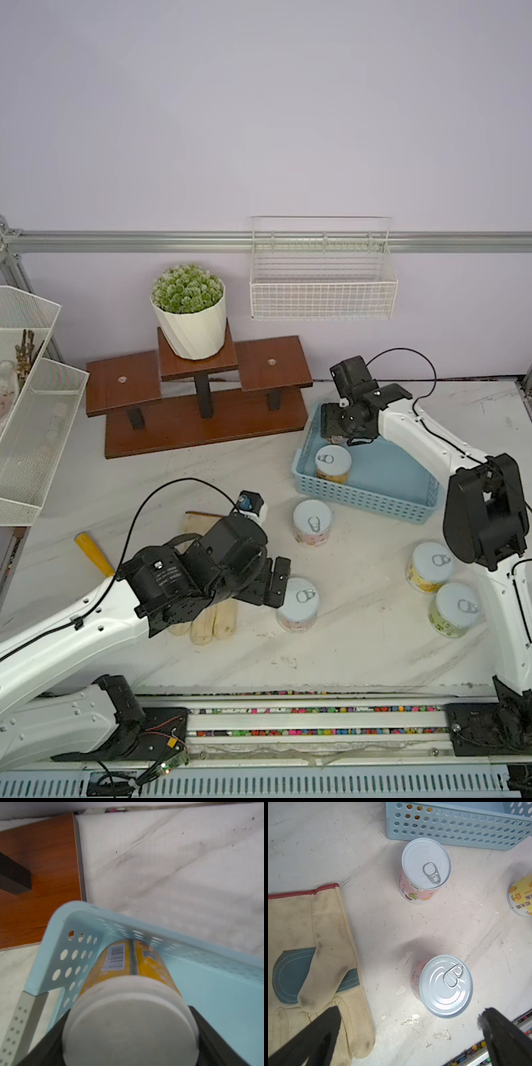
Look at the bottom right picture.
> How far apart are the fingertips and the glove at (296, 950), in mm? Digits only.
203
